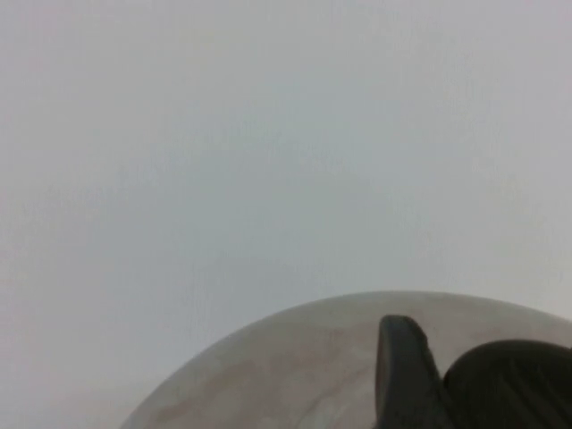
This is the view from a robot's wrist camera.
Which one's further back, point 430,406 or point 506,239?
point 506,239
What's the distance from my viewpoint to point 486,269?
roughly 12.0 in
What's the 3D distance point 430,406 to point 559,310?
roughly 10.8 in
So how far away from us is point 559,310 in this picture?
roughly 12.3 in
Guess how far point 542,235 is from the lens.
roughly 11.9 in
